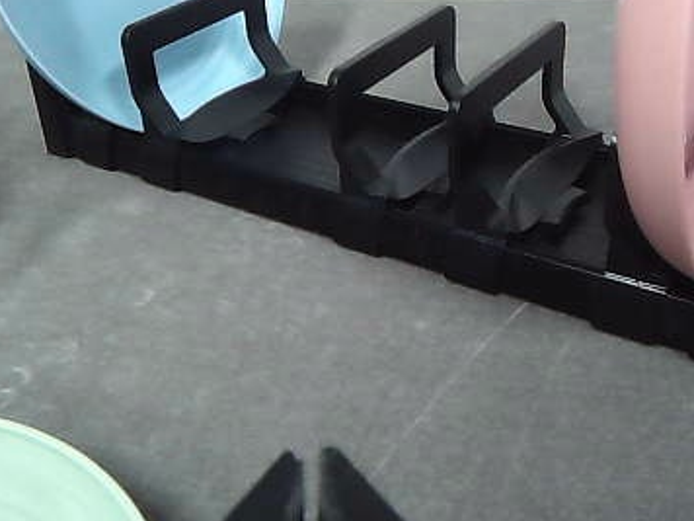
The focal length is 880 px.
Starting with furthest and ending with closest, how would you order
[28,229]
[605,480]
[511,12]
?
[511,12] → [28,229] → [605,480]

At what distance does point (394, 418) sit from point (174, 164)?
0.655 ft

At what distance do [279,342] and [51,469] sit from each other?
108 mm

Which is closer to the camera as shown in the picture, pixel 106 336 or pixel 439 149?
pixel 106 336

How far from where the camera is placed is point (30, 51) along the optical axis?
1.330 ft

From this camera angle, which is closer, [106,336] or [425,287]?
[106,336]

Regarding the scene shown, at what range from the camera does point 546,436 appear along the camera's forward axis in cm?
29.7

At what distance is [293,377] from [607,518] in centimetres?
11.7

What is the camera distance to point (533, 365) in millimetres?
328

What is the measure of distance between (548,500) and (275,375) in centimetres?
10.6

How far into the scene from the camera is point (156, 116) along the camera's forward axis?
44.0 cm

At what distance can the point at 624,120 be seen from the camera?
0.269 metres

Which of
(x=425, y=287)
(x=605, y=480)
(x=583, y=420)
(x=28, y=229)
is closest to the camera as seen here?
(x=605, y=480)

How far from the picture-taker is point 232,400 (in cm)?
31.3

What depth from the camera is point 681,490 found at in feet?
0.910

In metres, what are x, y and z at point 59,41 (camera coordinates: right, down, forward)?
(-0.142, -0.108, 0.430)

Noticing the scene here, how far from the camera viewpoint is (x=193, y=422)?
1.000 feet

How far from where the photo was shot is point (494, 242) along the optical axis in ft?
1.171

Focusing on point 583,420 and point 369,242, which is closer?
point 583,420

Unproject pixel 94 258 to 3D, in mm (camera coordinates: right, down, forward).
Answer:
(-114, -1, 395)

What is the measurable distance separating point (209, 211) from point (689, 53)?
24.5cm

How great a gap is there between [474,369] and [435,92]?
0.859 feet

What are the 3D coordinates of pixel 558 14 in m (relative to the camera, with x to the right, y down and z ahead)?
(0.154, -0.179, 0.653)
